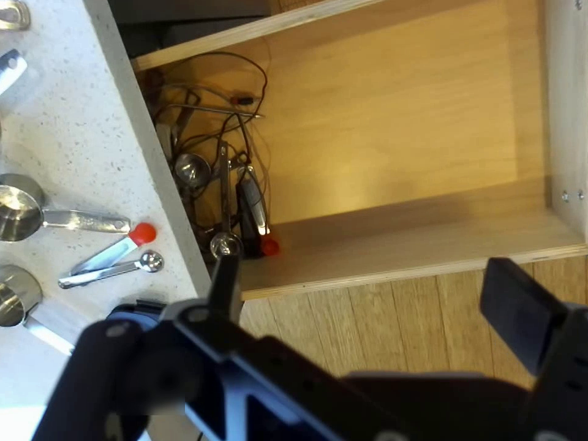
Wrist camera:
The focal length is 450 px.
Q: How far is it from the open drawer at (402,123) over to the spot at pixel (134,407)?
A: roughly 42 centimetres
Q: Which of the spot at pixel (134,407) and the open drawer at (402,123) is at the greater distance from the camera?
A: the open drawer at (402,123)
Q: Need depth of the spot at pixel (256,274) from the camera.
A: roughly 52 centimetres
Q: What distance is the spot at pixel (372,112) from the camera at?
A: roughly 47 centimetres
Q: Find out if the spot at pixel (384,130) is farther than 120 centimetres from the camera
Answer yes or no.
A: no
